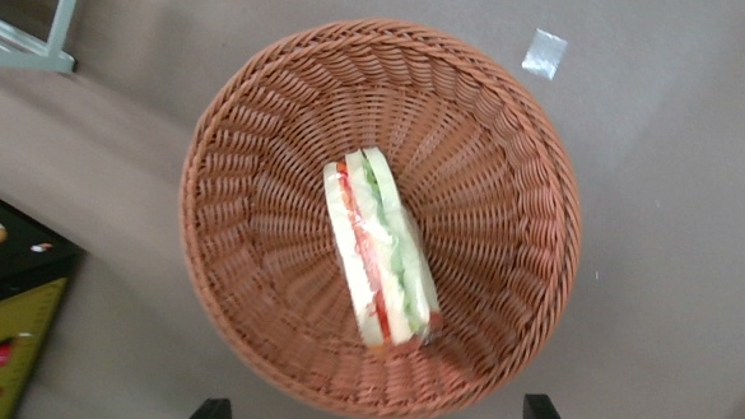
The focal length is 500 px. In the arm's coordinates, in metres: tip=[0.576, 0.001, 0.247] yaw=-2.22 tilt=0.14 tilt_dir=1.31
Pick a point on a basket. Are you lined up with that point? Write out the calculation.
Basket: pixel (255, 150)
Going straight down, the gripper lands at: (433, 225)
Gap right in the picture ~ -0.142 m
Gap up in the picture ~ 0.058 m
Picture right, in the arm's axes = (cos(yaw), sin(yaw)) = (cos(-2.22), sin(-2.22)) = (-0.605, -0.797)
Picture up, in the arm's axes = (-sin(yaw), cos(yaw)) = (0.797, -0.605)
Move = gap right * picture right + gap up * picture up = -0.142 * (-0.605, -0.797) + 0.058 * (0.797, -0.605) = (0.132, 0.078) m
New position = tip + move = (0.576, 0.001) + (0.132, 0.078) = (0.708, 0.079) m
Length of the move = sqrt(0.132**2 + 0.078**2) = 0.153 m
Lined up (within 0.02 m)? 0.153 >= 0.02, so no
